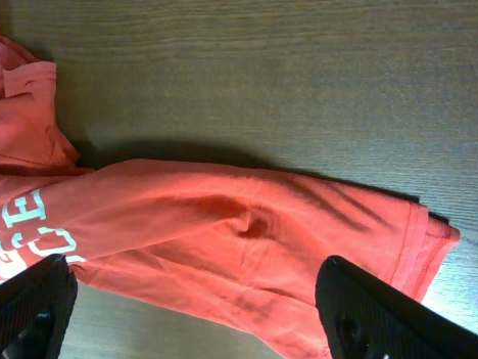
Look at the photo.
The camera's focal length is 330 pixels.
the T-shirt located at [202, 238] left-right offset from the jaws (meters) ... right by 0.007
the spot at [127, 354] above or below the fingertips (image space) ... below
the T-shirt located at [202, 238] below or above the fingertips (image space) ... above
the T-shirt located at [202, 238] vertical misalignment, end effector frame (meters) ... down by 0.119
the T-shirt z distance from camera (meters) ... 0.335
